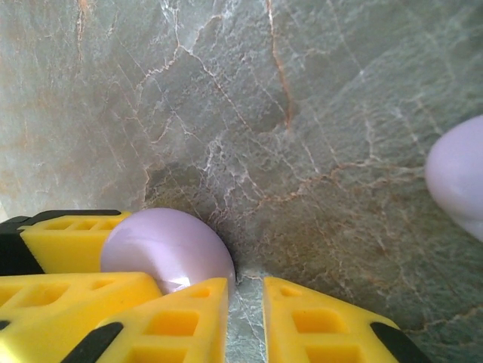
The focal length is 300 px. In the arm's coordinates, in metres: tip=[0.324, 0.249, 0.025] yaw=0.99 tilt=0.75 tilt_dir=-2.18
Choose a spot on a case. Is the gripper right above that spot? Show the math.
Case: at (162, 242)
Spot straight below the gripper: (261, 277)
Gap right in the image ≈ -0.022 m
Gap up in the image ≈ 0.015 m
Image right, in the arm's axes = (cos(yaw), sin(yaw)) = (cos(0.99), sin(0.99)) = (0.549, 0.836)
Image up, in the arm's axes = (-sin(yaw), cos(yaw)) = (-0.836, 0.549)
Move = gap right · image right + gap up · image up = -0.022 · (0.549, 0.836) + 0.015 · (-0.836, 0.549) = (-0.025, -0.010) m
Goal = tip + move = (0.324, 0.249) + (-0.025, -0.010) = (0.299, 0.239) m
Length of the move = √((-0.025)² + (-0.010)²) = 0.027 m
Lined up (within 0.02 m)? 0.027 ≥ 0.02, so no
